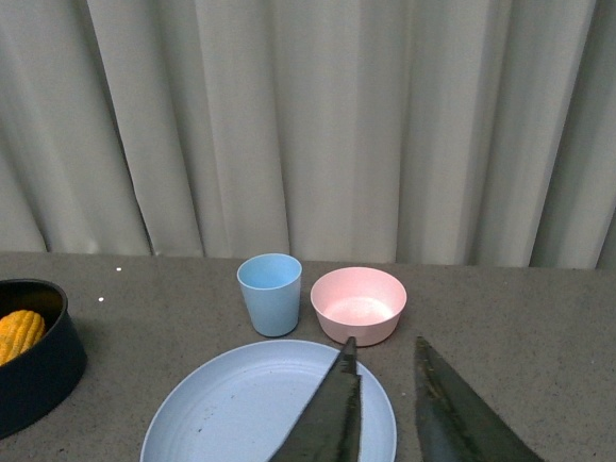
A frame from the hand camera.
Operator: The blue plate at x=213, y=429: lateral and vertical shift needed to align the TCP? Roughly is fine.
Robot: 130 mm left and 278 mm down
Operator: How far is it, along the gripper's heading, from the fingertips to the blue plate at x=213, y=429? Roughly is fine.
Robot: 187 mm
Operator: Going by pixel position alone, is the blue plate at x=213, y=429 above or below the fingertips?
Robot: below
